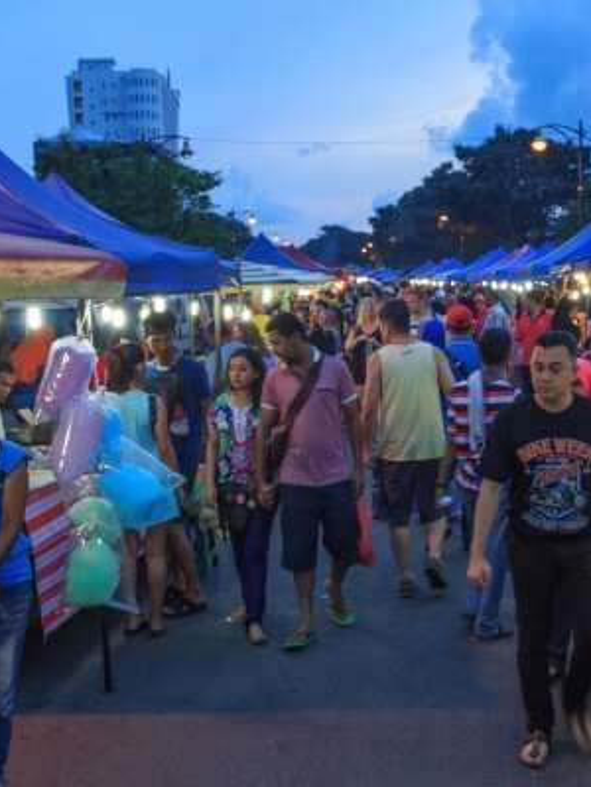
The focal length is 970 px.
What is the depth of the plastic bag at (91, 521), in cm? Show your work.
Opposite edges: (68, 518), (119, 518)
Real size ≈ 26.7 cm
Apparent size = 119 - 68 = 51 px
Depth = focal length * real size / apparent size = 970 * 26.7 / 51 = 507.8 cm
